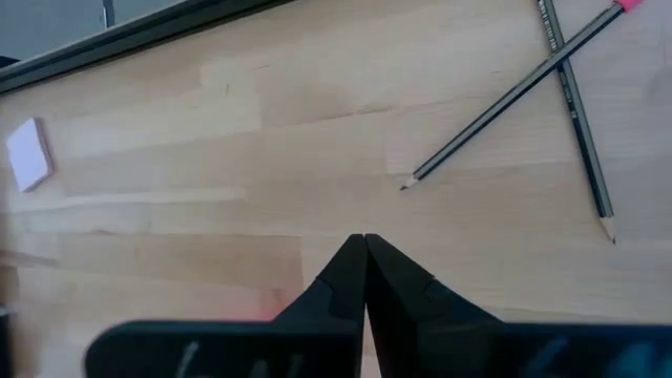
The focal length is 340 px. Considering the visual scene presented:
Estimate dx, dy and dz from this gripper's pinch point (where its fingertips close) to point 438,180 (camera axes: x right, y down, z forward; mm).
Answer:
(63, -24, 128)

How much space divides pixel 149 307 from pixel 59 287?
0.179 m

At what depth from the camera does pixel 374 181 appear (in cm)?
25.7

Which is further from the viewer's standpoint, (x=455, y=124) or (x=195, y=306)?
(x=195, y=306)

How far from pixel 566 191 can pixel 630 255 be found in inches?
1.92

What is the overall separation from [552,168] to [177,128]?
1.058 feet

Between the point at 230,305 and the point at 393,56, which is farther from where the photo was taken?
the point at 230,305

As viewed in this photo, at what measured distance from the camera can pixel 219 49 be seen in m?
0.309

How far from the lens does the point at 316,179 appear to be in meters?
0.277

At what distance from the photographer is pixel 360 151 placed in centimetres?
25.9

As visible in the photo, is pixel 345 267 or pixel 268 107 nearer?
pixel 345 267

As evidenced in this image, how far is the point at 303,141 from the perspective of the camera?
0.916ft

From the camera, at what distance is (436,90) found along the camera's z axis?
0.233 metres

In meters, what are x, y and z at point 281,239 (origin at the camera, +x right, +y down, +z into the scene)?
(-0.045, 0.045, 0.295)

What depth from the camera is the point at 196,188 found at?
333 millimetres

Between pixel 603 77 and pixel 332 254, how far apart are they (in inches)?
8.39

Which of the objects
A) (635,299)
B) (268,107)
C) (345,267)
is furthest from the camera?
(268,107)

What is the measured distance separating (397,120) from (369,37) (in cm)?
6.6

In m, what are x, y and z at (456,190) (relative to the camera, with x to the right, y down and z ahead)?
(0.084, 0.002, 0.233)

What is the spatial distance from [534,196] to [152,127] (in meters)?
0.353

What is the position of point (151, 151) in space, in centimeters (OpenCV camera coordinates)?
(-19.2, -3.8, 35.7)

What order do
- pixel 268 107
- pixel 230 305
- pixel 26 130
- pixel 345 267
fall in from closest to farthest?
pixel 345 267, pixel 268 107, pixel 230 305, pixel 26 130

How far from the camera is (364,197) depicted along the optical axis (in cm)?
26.1

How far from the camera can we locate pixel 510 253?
0.725 ft

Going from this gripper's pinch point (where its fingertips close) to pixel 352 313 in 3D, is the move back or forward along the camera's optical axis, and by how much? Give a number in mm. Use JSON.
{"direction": "back", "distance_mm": 51}

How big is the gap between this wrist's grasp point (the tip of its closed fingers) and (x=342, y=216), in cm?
16.1

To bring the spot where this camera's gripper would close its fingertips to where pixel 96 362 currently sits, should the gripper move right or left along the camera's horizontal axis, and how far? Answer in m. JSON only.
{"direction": "left", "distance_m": 0.035}
